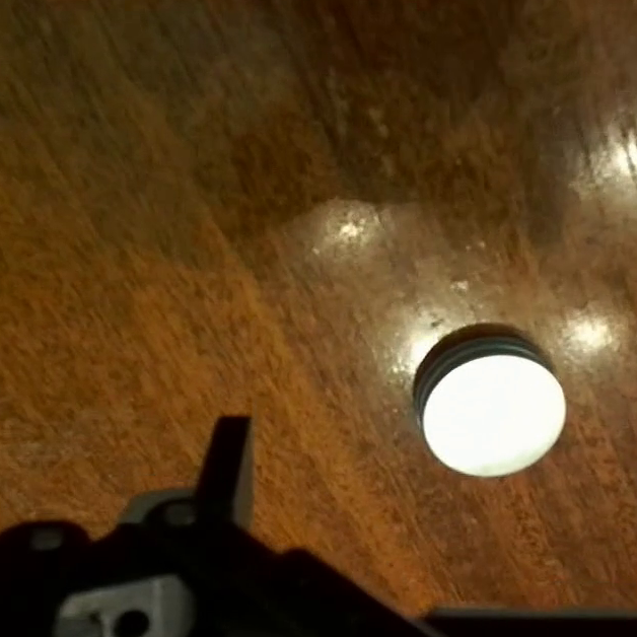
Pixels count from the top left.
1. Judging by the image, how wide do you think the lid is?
Roughly 4.1 cm.
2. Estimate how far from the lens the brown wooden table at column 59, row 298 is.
Roughly 21.1 cm.
